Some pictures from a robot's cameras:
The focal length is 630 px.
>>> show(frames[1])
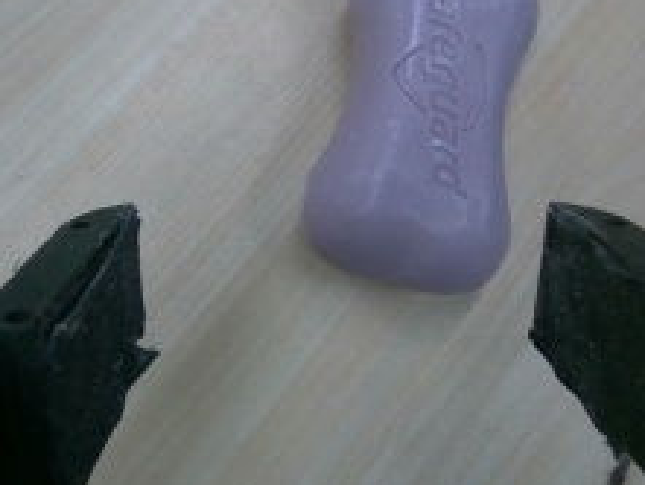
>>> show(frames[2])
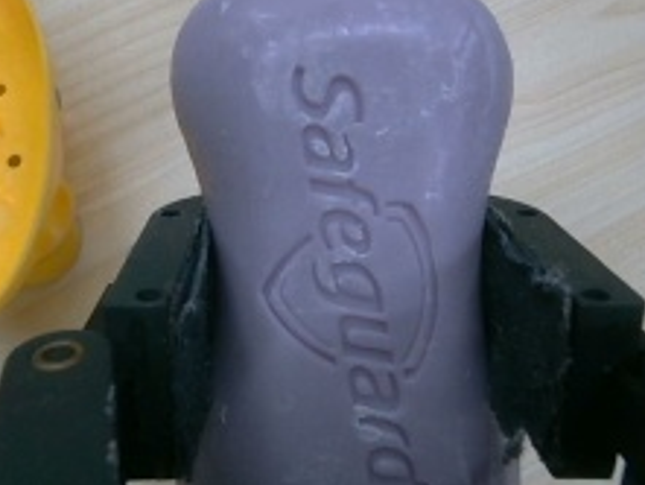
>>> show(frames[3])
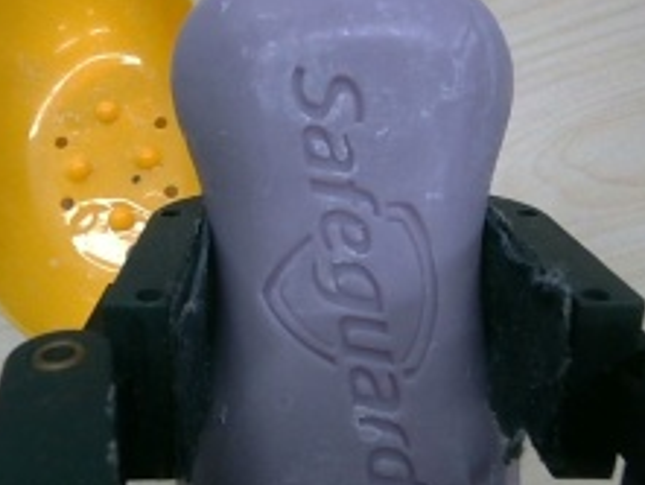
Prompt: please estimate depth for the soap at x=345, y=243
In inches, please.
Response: About 3.2 in

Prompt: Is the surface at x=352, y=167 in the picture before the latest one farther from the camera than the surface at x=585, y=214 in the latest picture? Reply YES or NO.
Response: NO

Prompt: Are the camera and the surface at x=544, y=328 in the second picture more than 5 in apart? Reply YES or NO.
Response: NO

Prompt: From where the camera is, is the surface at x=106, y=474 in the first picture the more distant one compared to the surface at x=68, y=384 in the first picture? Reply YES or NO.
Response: YES

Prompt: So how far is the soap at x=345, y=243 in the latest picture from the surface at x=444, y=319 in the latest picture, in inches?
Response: About 0.7 in

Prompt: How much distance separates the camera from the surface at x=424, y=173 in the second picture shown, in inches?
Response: About 3.2 in

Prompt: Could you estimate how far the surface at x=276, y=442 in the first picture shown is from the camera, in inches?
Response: About 6.3 in

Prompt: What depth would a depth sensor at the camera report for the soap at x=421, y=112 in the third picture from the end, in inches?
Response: About 5.8 in

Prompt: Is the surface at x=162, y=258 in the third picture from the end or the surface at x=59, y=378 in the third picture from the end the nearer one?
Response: The surface at x=59, y=378 in the third picture from the end

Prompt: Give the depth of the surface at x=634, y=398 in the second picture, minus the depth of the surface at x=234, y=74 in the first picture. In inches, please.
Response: -4.0 in

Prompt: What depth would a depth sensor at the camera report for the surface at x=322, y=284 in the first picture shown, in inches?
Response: About 6.6 in

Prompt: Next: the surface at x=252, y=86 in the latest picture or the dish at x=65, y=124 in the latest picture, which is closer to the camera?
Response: The surface at x=252, y=86 in the latest picture

